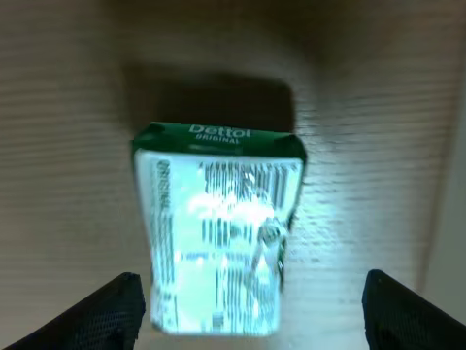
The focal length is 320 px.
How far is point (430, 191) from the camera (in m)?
0.13
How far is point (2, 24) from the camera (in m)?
0.10
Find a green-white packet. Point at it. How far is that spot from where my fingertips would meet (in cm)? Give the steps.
Where the fingertips would meet: at (241, 287), depth ~ 9.5 cm
Green-white packet: at (219, 173), depth ~ 9.6 cm
Ahead = object depth - fingertip depth = 9.6 - 9.5 = 0.1 cm
Right of the fingertips ~ -0.7 cm
Down from the fingertips ~ -3.4 cm
Straight-line distance = sqrt(ahead**2 + right**2 + down**2) = sqrt(0.1**2 + (-0.7)**2 + (-3.4)**2) = 3.5 cm
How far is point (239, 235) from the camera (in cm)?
10.7
